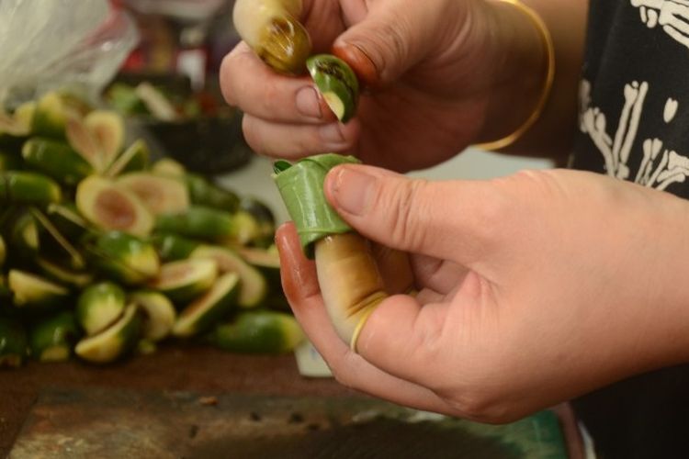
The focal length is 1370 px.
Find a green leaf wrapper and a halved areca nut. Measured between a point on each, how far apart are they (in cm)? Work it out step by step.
Green leaf wrapper: at (310, 197), depth ≈ 47.8 cm
Halved areca nut: at (258, 333), depth ≈ 66.5 cm
Difference in the image plane ≈ 6.8 cm
Depth difference = 66.5 - 47.8 = 18.7 cm
Distance = sqrt(difference in the image plane^2 + depth difference^2) = sqrt(6.8^2 + 18.7^2) = 19.9 cm
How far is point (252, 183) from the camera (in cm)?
89.3
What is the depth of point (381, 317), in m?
0.464
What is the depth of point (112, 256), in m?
0.659
